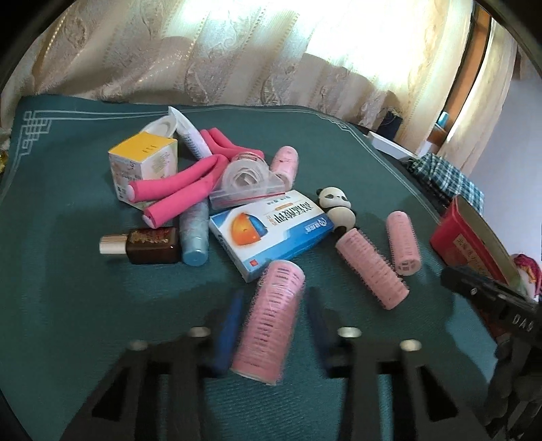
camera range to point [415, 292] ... 6.6 inches
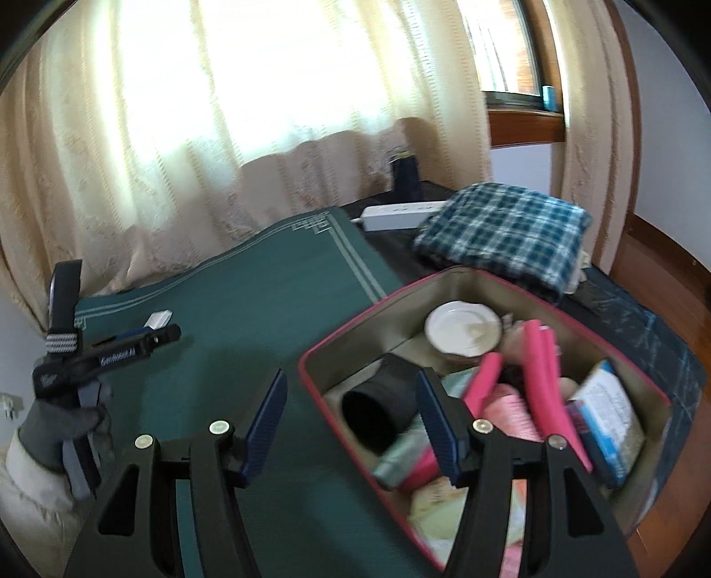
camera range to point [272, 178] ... 19.1 inches
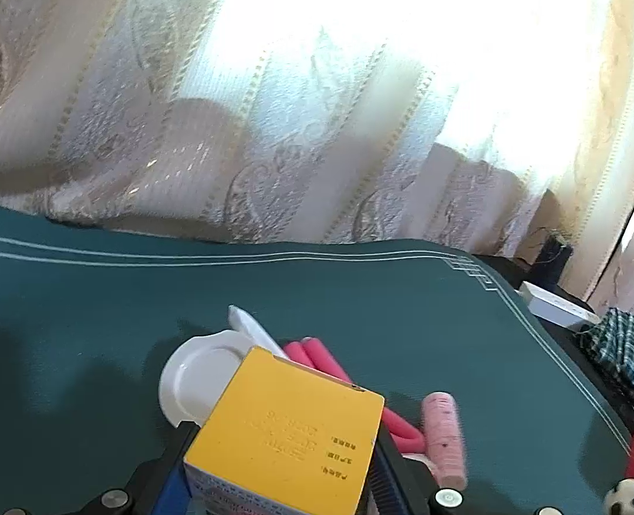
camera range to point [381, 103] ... 13.3 inches
